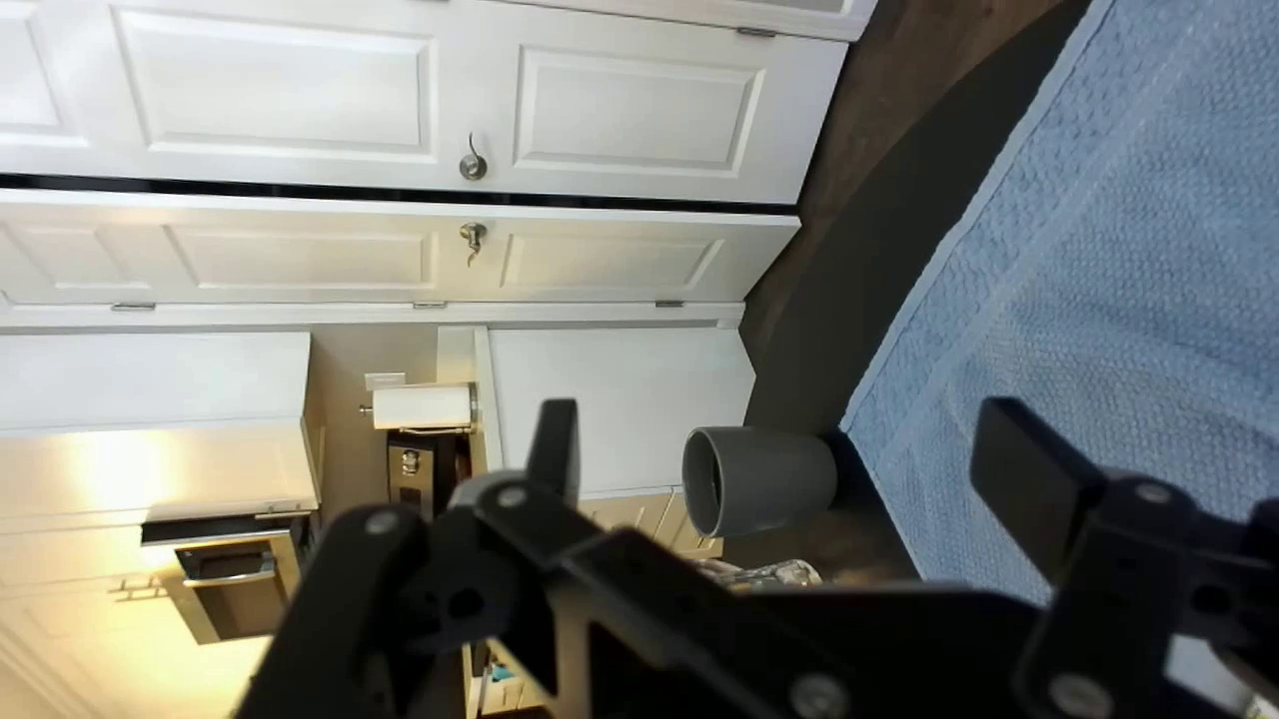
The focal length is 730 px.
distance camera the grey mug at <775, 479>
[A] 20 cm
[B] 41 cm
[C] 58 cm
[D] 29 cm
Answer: C
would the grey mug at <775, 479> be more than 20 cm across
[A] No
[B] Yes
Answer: A
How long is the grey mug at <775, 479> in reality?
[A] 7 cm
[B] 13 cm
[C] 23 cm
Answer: B
